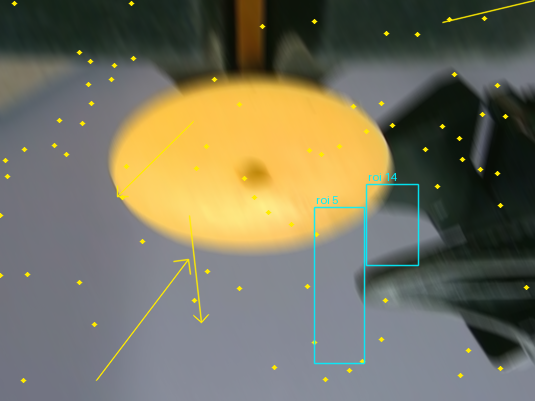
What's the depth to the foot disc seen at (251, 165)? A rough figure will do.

0.11 m or so.

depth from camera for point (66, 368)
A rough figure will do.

Close to 0.56 m.

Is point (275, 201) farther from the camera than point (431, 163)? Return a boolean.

false

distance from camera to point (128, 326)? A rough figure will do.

Its depth is about 0.55 m.

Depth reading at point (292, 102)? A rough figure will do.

0.09 m.

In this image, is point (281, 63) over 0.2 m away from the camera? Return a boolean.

false

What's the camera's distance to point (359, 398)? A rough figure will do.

About 0.46 m from the camera.

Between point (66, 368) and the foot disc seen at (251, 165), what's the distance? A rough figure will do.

About 0.58 m.

